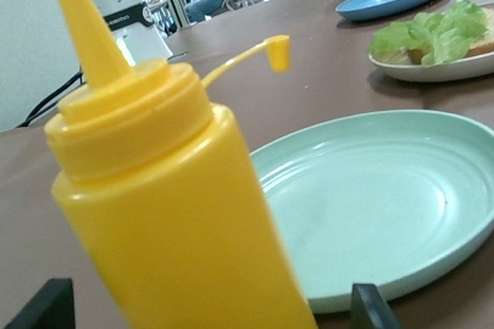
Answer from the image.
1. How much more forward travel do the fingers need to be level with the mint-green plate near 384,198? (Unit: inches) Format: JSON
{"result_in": 5}
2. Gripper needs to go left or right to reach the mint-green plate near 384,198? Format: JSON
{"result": "right"}
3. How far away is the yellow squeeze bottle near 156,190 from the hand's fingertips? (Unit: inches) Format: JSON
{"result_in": 3}
